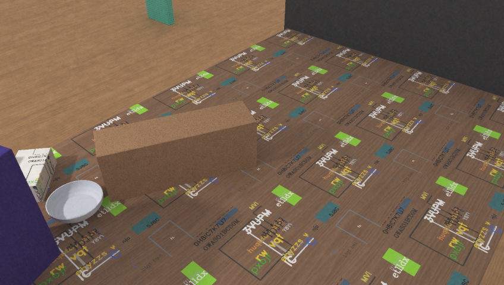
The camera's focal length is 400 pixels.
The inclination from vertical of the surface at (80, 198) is 89 deg.
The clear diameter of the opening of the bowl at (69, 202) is 8.2 centimeters.
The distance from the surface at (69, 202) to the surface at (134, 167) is 12.4 centimeters.
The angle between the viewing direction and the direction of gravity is 52 deg.
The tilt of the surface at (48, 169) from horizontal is 90 deg.
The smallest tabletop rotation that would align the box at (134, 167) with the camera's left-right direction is 21 deg.
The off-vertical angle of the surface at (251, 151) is 0 deg.
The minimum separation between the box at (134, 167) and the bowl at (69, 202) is 0.7 centimeters.
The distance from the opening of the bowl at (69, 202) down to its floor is 2.0 centimeters.
